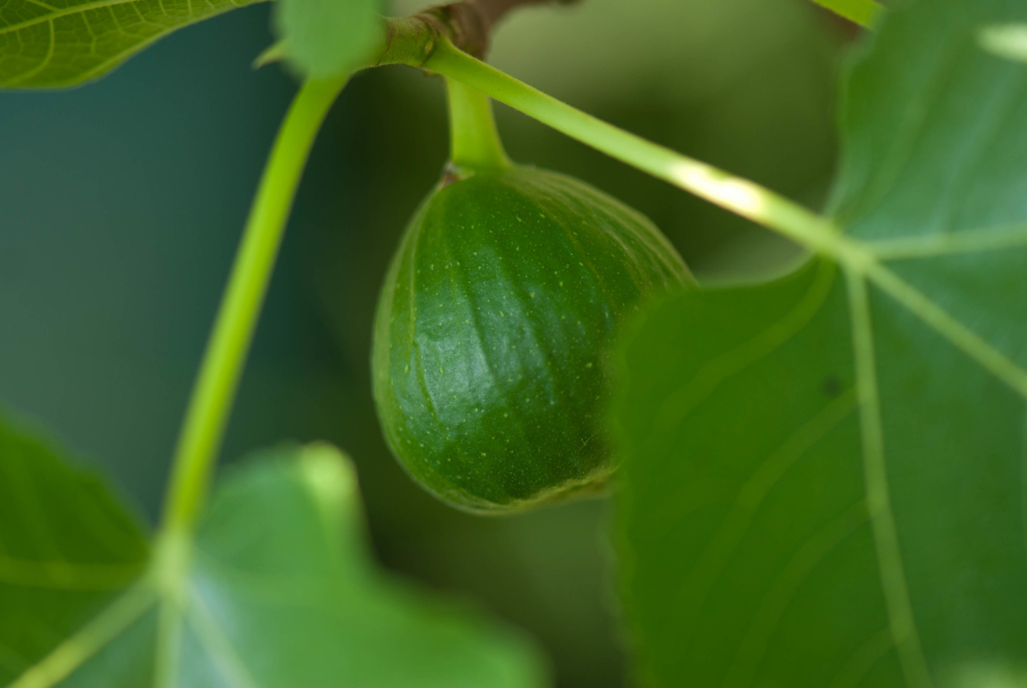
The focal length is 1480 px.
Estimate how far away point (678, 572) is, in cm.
13.1
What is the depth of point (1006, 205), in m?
0.134
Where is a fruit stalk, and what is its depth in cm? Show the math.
Location: (473, 130)
Edge pixels: (457, 81), (486, 171)
Size in the image = √((486 - 457)² + (171 - 81)²) = 95 px
Real size ≈ 1.2 cm
Distance from the camera = focal length · real size / size in the image = 1480 · 1.2 / 95 = 18.7 cm
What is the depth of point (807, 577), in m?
0.133
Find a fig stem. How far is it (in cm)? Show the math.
Location: (243, 309)
Edge pixels: (169, 531), (313, 83)
Size in the image = √((313 - 169)² + (531 - 83)²) = 471 px
Real size ≈ 4.9 cm
Distance from the camera = focal length · real size / size in the image = 1480 · 4.9 / 471 = 15.4 cm
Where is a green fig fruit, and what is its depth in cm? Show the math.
Location: (510, 336)
Edge pixels: (455, 502), (563, 176)
Size in the image = √((563 - 455)² + (502 - 176)²) = 343 px
Real size ≈ 4.0 cm
Distance from the camera = focal length · real size / size in the image = 1480 · 4.0 / 343 = 17.3 cm
